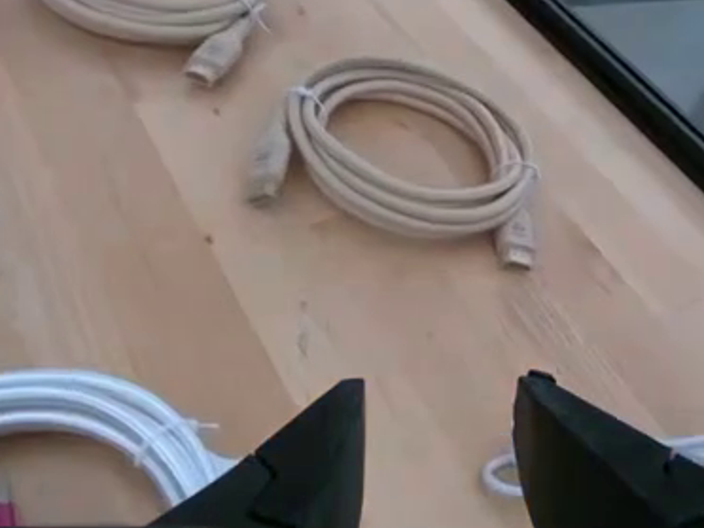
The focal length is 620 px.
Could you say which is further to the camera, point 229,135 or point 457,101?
point 457,101

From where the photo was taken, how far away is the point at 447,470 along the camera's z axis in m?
0.225

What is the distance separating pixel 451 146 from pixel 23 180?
8.42 inches

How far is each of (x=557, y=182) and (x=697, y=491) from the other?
1.013 ft

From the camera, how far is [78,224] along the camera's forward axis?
25.7cm

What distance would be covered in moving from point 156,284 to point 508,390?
151 mm

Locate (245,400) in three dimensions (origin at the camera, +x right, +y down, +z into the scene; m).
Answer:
(-0.039, 0.050, 0.225)

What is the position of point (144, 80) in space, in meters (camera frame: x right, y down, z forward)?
(-0.106, -0.094, 0.322)

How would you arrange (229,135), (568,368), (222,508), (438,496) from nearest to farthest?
1. (222,508)
2. (438,496)
3. (568,368)
4. (229,135)

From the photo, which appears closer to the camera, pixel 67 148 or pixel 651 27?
pixel 67 148

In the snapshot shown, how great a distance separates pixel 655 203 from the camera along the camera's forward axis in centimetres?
36.0

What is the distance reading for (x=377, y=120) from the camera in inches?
13.67

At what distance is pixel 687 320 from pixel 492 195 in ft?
0.394

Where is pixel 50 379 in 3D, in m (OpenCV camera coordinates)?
(-0.096, 0.037, 0.196)

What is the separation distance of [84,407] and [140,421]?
0.018 metres

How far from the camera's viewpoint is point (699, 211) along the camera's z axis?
0.366 m

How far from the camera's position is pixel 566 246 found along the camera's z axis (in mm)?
317

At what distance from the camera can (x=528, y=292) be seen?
0.291 m

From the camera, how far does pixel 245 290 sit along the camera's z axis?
0.255 metres

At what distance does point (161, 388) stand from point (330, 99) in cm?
18.3

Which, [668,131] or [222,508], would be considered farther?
[668,131]

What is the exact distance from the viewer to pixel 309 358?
0.794 feet

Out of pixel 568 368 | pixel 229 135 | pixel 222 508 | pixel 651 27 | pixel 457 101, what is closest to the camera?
pixel 222 508
